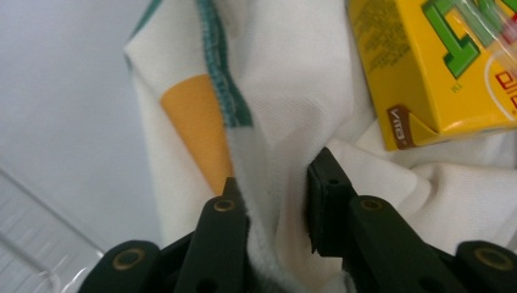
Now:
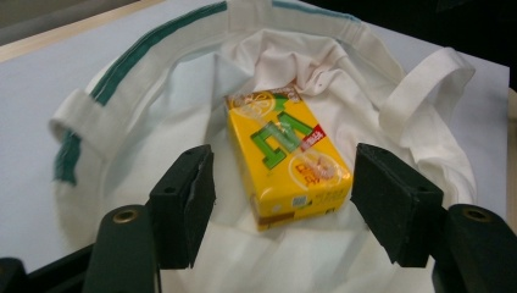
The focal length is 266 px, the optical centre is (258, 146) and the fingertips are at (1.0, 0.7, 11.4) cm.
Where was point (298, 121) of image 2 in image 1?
out of view
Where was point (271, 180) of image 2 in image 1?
[459, 99]
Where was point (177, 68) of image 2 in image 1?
out of view
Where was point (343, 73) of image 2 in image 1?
out of view
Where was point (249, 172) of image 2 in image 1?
[422, 81]
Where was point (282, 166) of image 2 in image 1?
[473, 74]
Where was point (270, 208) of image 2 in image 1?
[440, 139]
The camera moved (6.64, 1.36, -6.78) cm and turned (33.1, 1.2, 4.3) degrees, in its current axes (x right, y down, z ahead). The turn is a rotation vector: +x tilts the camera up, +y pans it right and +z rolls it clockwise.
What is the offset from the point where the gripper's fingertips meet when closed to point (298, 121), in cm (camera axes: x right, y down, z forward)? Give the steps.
Same point in image 1: out of view, so can't triangulate
Estimated depth ~ 20.3 cm
Right of the camera = (x - centre x) * depth / focal length = (298 - 258) * 20.3 / 266 = 3.1 cm
Down from the camera = (y - centre y) * depth / focal length = (121 - 146) * 20.3 / 266 = -1.9 cm
Offset = (right, down, depth) - fingertips = (3.1, -1.9, 20.3) - (1.0, 0.7, 11.4) = (2.1, -2.6, 8.9) cm
Between the fingers? no
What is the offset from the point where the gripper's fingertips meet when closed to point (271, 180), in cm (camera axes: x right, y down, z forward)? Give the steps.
Same point in image 1: (459, 99)
Lens distortion: small
Corrected for the turn = (459, 99) rotated by (-33.1, -1.2, -4.3) degrees = (462, 242)
Shift in x = 462 - 271 = 191 px
Pixels from centre = 462 - 258 = 204 px
Depth = (focal length * move right - pixels from centre * move ahead) / shift = (266 * 6.64 - 204 * (-6.78)) / 191 = (1766.24 - (-1383.12)) / 191 = 3149.36 / 191 = 16.5 cm
Right of the camera = (x - centre x) * depth / focal length = (271 - 258) * 16.5 / 266 = 0.8 cm
Down from the camera = (y - centre y) * depth / focal length = (180 - 146) * 16.5 / 266 = 2.1 cm
Offset = (right, down, depth) - fingertips = (0.8, 2.1, 16.5) - (1.0, 0.7, 11.4) = (-0.2, 1.4, 5.1) cm
Between the fingers? no
